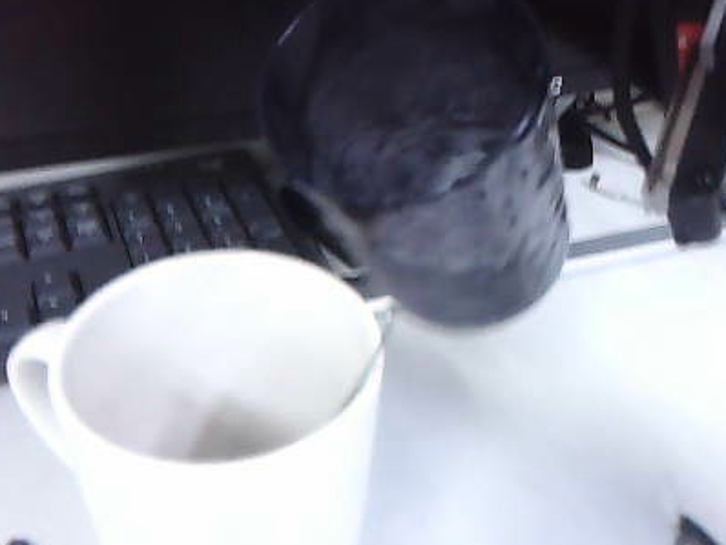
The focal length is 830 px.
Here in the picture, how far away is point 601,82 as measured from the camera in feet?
1.441

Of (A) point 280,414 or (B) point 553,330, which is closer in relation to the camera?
(A) point 280,414

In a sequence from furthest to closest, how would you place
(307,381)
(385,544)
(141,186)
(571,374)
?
1. (141,186)
2. (571,374)
3. (385,544)
4. (307,381)

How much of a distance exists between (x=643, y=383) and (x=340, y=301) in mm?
204

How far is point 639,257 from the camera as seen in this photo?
46.2cm

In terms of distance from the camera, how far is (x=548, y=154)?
20.4cm

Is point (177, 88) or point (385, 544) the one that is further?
point (177, 88)

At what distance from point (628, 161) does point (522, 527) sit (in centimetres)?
30.6

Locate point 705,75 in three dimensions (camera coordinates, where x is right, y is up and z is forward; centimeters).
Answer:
(7.7, 4.4, 18.0)

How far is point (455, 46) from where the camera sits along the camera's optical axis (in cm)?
22.2

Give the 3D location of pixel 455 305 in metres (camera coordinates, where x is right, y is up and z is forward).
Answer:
(0.028, -0.010, 0.252)

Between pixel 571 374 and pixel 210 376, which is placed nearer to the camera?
pixel 210 376

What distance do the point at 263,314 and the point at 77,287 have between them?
0.546ft

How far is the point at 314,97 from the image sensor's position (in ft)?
0.724

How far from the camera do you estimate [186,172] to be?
0.472 m

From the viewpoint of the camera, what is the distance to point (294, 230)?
438 millimetres

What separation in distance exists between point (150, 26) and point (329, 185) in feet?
0.566

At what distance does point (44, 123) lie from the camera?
36.0 cm

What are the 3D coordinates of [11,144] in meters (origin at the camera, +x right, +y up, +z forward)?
(-0.148, 0.054, 0.362)

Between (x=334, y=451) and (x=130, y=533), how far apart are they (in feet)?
0.182

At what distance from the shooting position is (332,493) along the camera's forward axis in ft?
0.713

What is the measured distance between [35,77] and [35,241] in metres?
0.104

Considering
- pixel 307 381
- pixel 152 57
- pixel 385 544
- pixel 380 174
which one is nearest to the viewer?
pixel 380 174
